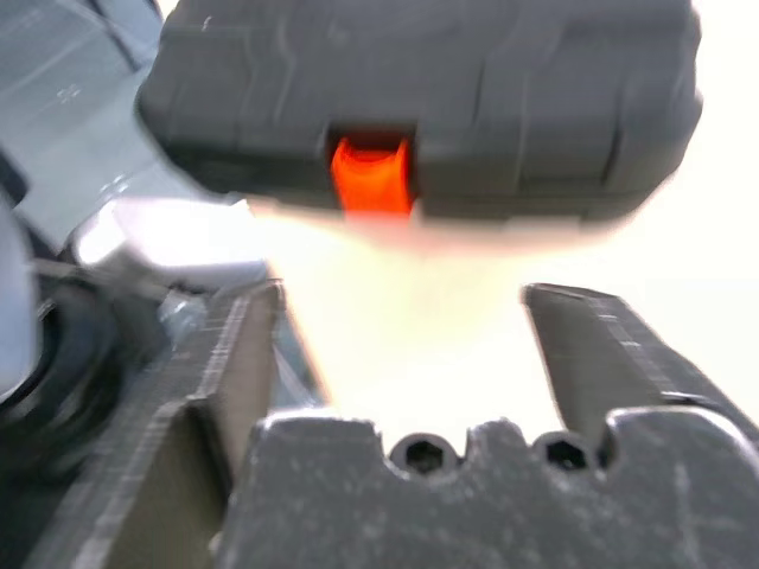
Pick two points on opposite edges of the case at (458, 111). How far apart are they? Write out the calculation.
Actual size ≈ 21.9 cm
Edges: (140, 111), (700, 111)
Size in pixels = 700 - 140 = 560 px
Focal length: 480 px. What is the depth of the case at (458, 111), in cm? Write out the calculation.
Depth = focal length × actual size / size in pixels = 480 × 21.9 / 560 = 18.8 cm
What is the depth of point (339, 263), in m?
0.23
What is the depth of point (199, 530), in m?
0.07
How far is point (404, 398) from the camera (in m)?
0.20
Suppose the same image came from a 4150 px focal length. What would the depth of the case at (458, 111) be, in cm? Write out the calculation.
Depth = focal length × actual size / size in pixels = 4150 × 21.9 / 560 = 162.3 cm
